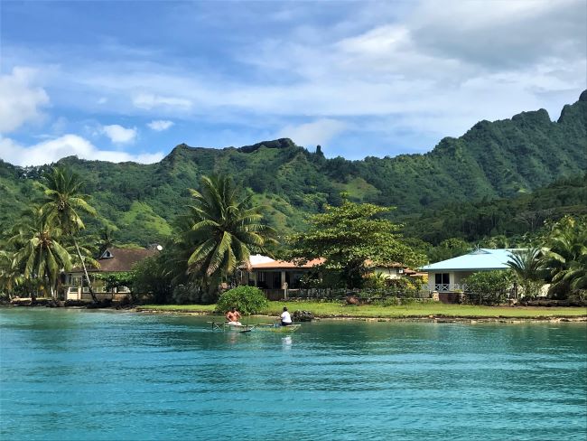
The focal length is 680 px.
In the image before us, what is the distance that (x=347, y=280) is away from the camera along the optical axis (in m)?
63.2

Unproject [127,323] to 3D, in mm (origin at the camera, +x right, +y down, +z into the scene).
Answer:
(-12909, 7984, 53094)

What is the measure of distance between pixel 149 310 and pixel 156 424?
47.8m

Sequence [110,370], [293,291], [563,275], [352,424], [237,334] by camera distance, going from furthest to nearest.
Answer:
[293,291], [563,275], [237,334], [110,370], [352,424]

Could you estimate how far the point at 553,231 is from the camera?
6128 cm

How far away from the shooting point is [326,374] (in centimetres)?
2706

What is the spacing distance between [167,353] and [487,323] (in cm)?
2307

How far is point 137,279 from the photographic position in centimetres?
7262

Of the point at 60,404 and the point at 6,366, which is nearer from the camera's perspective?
the point at 60,404

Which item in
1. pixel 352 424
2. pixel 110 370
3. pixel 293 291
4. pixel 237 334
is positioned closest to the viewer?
pixel 352 424

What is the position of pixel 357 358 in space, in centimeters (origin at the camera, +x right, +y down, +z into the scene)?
(291, 629, 3111)

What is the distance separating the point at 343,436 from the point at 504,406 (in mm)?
6187

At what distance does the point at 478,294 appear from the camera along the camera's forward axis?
5684 cm

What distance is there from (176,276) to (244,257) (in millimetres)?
8657

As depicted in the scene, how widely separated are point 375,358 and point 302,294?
32.7 meters

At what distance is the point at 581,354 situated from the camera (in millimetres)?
31266

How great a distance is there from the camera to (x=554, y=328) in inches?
1662

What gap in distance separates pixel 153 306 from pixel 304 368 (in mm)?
42202

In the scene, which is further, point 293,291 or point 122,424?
point 293,291

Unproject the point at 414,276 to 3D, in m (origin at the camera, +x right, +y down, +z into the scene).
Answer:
(12.89, 5.89, 72.31)

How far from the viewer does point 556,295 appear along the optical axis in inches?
2170

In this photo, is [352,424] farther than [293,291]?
No

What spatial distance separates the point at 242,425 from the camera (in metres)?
19.7
